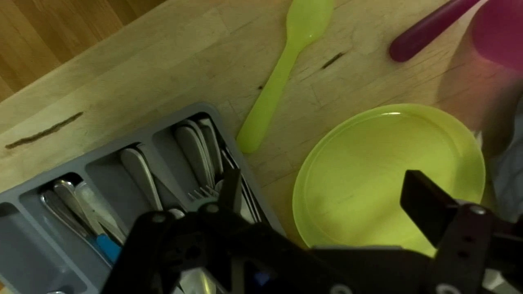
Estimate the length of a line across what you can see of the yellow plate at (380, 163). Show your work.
Real span ≈ 18.5 cm
Edges: (299, 170), (485, 184)
Span in pixels = √((485 - 299)² + (184 - 170)²) = 187 px
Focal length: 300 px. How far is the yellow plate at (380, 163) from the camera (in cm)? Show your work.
Distance = focal length × real span / span in pixels = 300 × 18.5 / 187 = 29.7 cm
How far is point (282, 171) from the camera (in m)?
0.30
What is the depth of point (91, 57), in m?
0.25
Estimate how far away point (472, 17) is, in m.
0.25
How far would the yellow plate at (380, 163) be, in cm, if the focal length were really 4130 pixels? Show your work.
Distance = focal length × real span / span in pixels = 4130 × 18.5 / 187 = 408.6 cm
